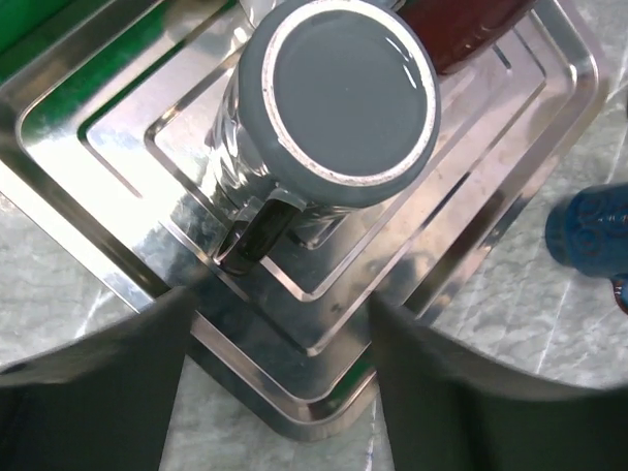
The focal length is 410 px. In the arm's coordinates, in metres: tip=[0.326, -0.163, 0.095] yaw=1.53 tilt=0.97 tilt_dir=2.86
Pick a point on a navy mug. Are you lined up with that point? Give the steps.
Navy mug: pixel (588, 222)
Going straight down, the gripper lands at: (239, 289)
Gap right in the image ≈ 0.216 m
Gap up in the image ≈ 0.043 m
Image right, in the arm's axes = (cos(yaw), sin(yaw)) = (cos(1.53), sin(1.53)) = (0.041, 0.999)
Image up, in the arm's axes = (-sin(yaw), cos(yaw)) = (-0.999, 0.041)
Move = gap right * image right + gap up * image up = 0.216 * (0.041, 0.999) + 0.043 * (-0.999, 0.041) = (-0.034, 0.218) m
Target = tip + move = (0.326, -0.163) + (-0.034, 0.218) = (0.292, 0.055) m
Distance to move = sqrt((-0.034)^2 + 0.218^2) = 0.221 m
Lined up (within 0.02 m)? 0.221 >= 0.02, so no
